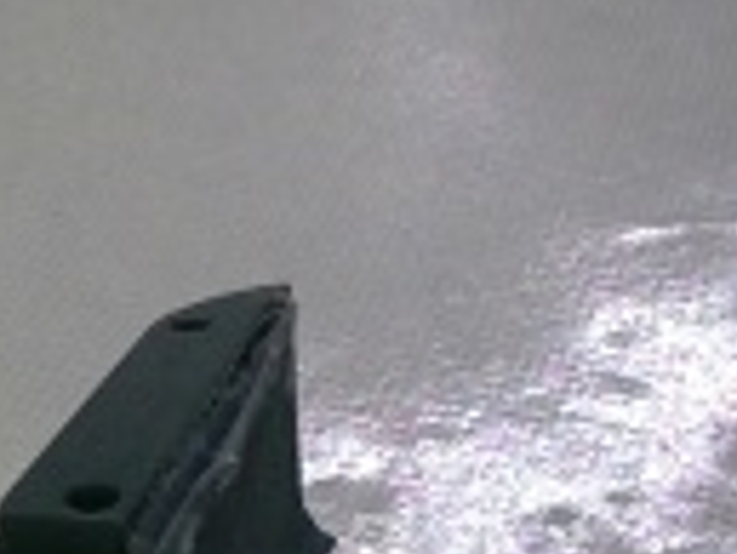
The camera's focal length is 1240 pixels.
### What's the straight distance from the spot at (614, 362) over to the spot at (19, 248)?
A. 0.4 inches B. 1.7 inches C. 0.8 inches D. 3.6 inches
D. 3.6 inches

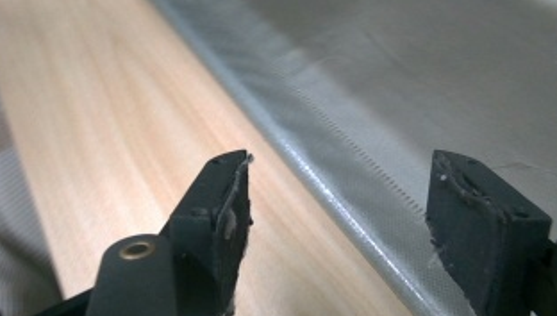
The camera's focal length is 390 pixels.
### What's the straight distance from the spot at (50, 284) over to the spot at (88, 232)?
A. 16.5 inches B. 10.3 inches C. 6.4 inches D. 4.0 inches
D. 4.0 inches

